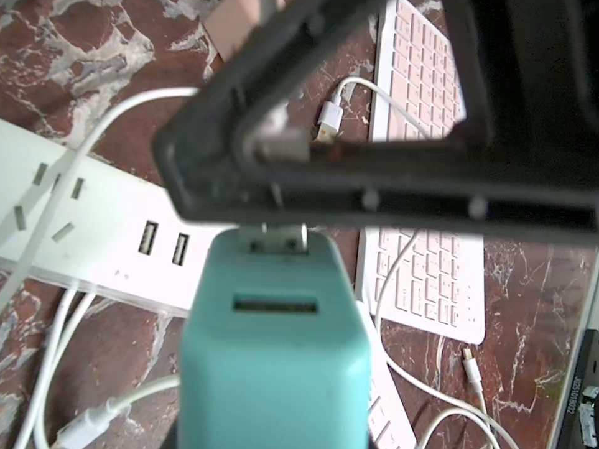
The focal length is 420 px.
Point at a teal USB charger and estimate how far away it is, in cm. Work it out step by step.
Position in the image: (276, 344)
Edges: (180, 389), (368, 393)
Size in pixels = sqrt((368 - 180)^2 + (393 - 389)^2) = 188 px
Physical size ≈ 2.4 cm
Depth = focal length * physical size / size in pixels = 420 * 2.4 / 188 = 5.4 cm
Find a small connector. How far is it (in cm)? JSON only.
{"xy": [86, 430], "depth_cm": 14.9}
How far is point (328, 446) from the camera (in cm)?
5.3
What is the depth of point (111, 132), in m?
0.189
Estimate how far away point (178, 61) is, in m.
0.216
